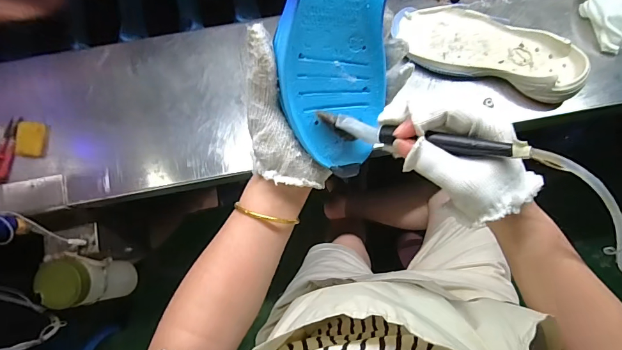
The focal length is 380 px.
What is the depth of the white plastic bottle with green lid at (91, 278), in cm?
62.4
